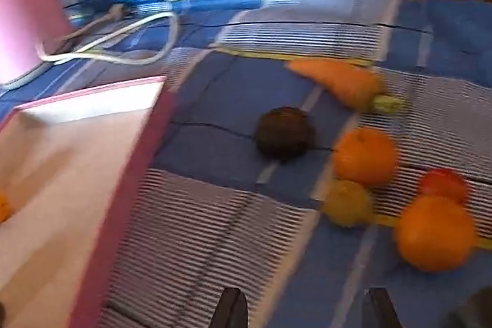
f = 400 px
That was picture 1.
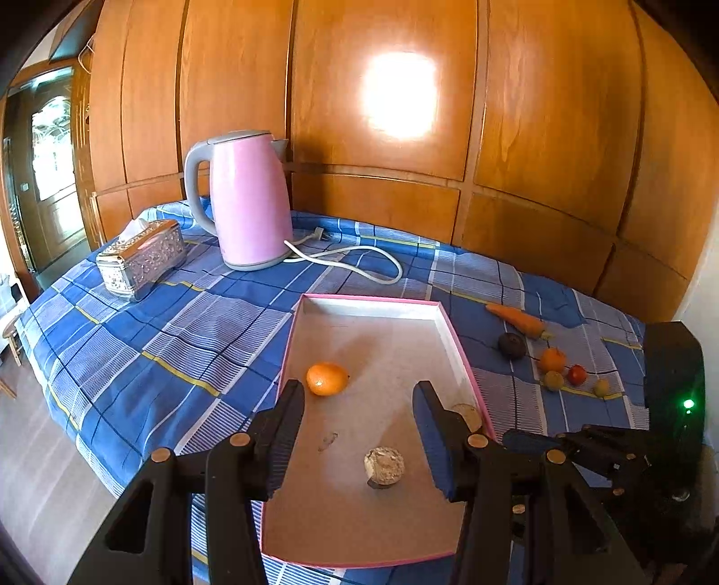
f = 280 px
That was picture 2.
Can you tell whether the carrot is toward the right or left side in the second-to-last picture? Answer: right
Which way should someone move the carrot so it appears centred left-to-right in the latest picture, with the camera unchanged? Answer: left
